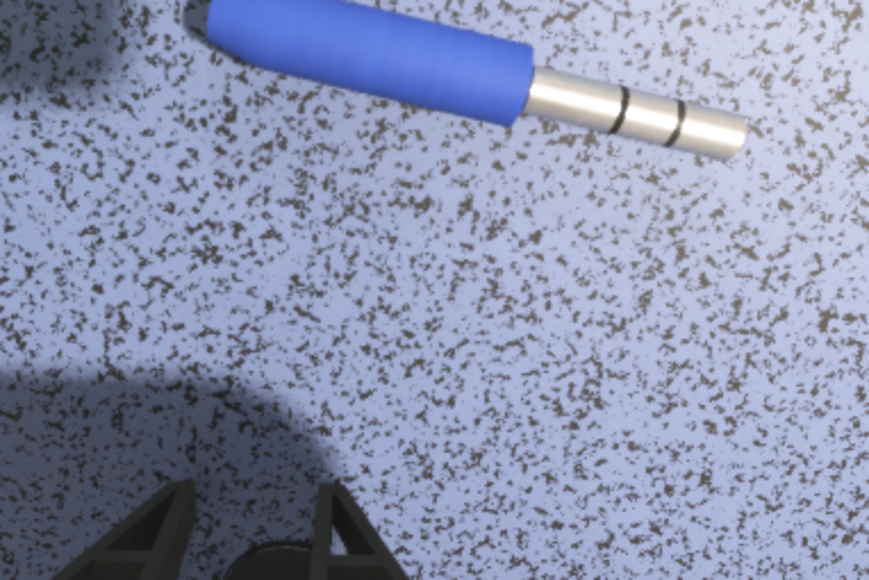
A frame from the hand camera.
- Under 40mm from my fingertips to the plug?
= Nope.
